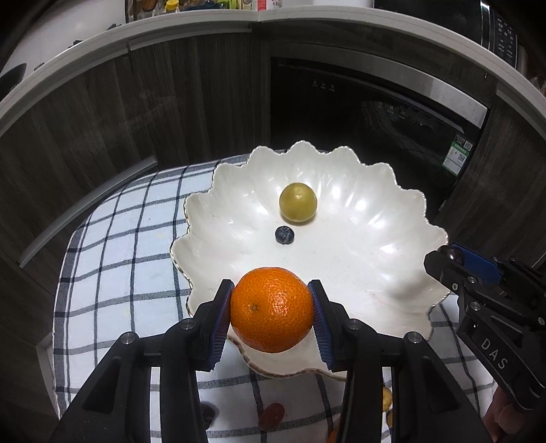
I need the width of the green-yellow round fruit at pixel (298, 199). Give it in inches. Format: JSON
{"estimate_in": 1.8}

Say the depth of the blueberry at pixel (283, 234). Give it in inches. Format: JSON
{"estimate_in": 9.6}

